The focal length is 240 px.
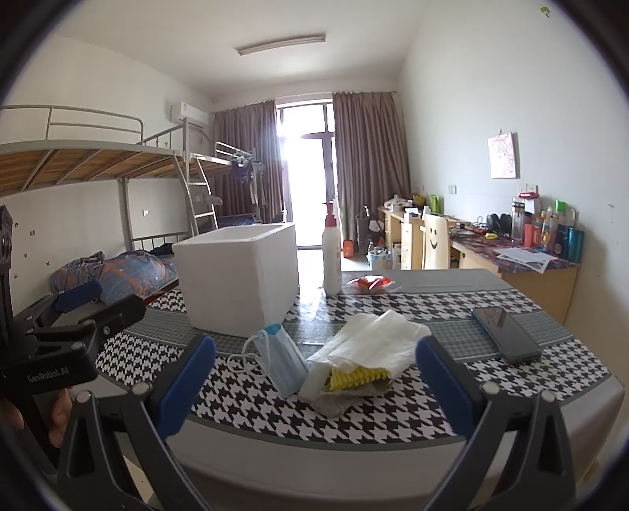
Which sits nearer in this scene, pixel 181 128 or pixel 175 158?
pixel 175 158

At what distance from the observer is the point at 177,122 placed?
2.68 meters

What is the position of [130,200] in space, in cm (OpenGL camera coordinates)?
(-214.4, 78.7, -211.2)

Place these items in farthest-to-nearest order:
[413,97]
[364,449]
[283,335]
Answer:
[413,97] → [283,335] → [364,449]

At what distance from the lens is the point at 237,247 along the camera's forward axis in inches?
12.74

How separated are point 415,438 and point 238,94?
4897 millimetres

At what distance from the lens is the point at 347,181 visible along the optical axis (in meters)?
3.70

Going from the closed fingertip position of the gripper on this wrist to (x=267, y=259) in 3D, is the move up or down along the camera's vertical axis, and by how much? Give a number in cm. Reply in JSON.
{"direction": "up", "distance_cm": 4.9}

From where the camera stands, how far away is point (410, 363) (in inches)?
8.81

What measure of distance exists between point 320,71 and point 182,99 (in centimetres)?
226.7

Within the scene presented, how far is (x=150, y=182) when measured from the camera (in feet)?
7.97

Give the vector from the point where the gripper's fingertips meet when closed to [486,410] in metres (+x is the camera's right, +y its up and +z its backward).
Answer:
(0.052, -0.008, 0.079)

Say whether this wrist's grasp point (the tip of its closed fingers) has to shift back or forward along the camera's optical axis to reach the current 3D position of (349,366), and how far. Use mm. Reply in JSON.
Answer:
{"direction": "forward", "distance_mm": 90}

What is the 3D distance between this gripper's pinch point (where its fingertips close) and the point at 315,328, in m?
0.28

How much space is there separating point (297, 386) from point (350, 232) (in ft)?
12.31

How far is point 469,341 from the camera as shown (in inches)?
12.00

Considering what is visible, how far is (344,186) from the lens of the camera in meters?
3.72

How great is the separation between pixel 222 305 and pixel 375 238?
3.14 m

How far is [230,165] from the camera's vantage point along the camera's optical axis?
2799mm

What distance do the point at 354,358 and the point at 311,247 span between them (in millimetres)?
4036

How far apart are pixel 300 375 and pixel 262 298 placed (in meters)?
0.13

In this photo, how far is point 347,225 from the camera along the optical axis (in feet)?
12.70

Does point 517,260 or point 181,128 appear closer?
point 517,260

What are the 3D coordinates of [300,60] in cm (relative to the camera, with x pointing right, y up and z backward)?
(-22.0, 310.3, -260.7)

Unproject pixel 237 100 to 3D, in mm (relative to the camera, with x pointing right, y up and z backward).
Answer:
(-1414, 3047, -3454)

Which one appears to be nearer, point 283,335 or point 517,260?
point 283,335

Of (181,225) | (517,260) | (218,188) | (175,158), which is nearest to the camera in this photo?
(517,260)
